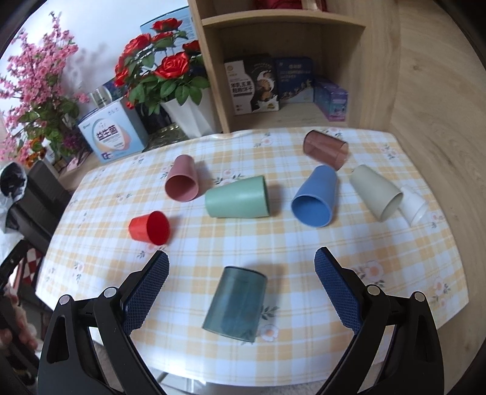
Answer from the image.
Q1. Suppose the translucent grey-teal square cup at (233, 314) stays put and the blue cup at (313, 204) gets nudged toward it. Seen from the camera, does the blue cup at (313, 204) slide left or right?
A1. left

Q2. Turn the image a quarter turn counterclockwise. Which of the green cup at (243, 198) or the translucent grey-teal square cup at (233, 314) would then be further right?
A2. the translucent grey-teal square cup

Q3. Which sits closer to the frame's left border: the translucent grey-teal square cup at (233, 314) or the blue cup at (313, 204)?
A3. the translucent grey-teal square cup

